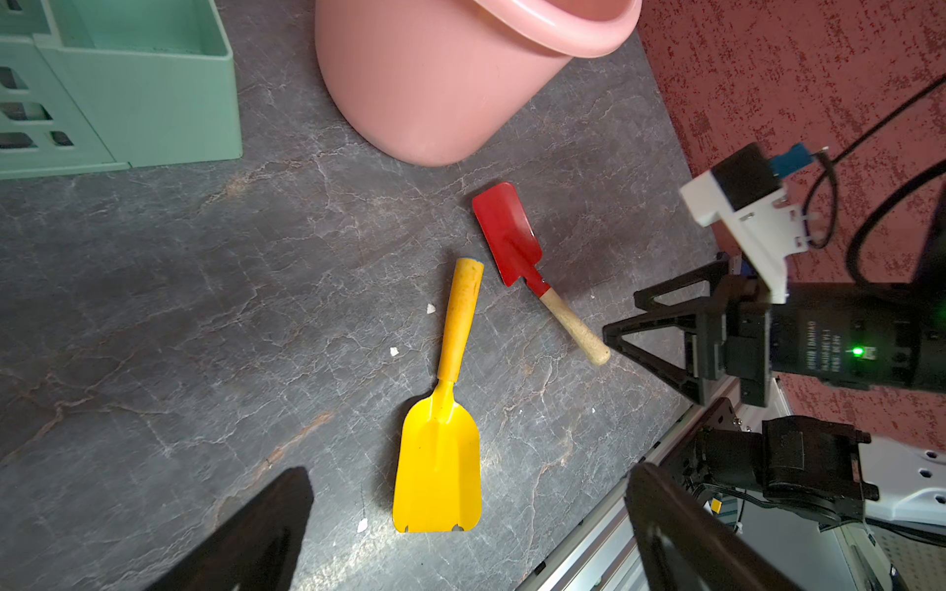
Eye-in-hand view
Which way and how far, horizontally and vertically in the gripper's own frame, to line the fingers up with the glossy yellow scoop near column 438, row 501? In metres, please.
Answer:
0.023 m left, 0.154 m down
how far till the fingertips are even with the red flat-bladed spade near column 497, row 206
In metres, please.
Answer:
approximately 0.288 m
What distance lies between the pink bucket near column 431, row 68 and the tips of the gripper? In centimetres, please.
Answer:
approximately 21.2 cm
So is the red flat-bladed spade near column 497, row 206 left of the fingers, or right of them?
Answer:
right
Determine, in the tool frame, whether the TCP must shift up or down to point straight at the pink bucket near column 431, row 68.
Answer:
up
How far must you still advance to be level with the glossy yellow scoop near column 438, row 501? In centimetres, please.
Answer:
approximately 9.4 cm
